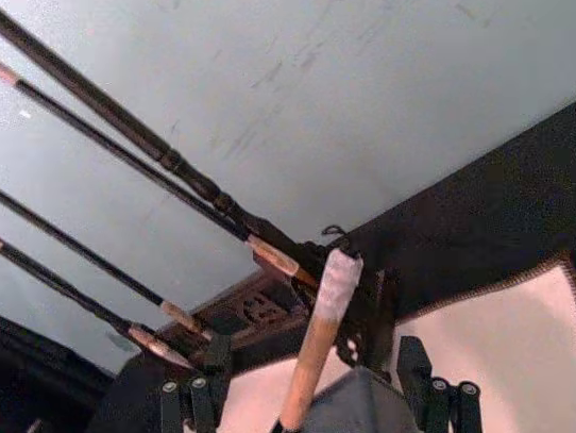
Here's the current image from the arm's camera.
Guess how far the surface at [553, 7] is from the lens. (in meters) Around 0.282 m
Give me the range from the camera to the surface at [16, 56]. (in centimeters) Around 43.5 cm
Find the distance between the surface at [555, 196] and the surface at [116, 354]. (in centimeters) Around 94.8 cm
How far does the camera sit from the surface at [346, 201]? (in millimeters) Around 454 mm
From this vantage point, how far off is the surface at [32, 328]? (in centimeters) Around 97.3 cm
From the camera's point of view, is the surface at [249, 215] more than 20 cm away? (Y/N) Y
